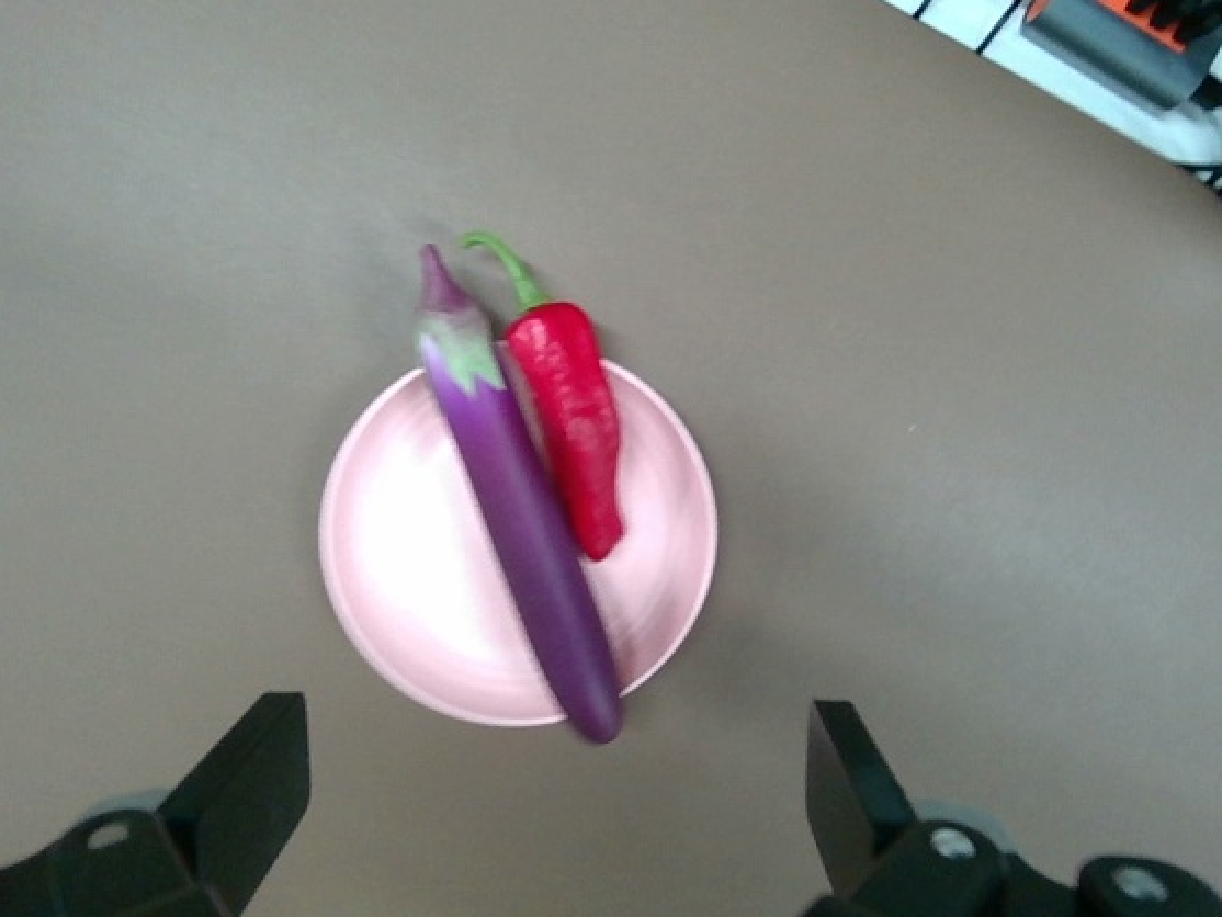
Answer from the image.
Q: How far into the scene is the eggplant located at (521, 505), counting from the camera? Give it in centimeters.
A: 40.1 cm, roughly.
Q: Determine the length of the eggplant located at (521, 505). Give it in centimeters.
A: 25.3 cm end to end.
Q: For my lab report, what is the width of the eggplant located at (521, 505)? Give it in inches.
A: Close to 1.4 in.
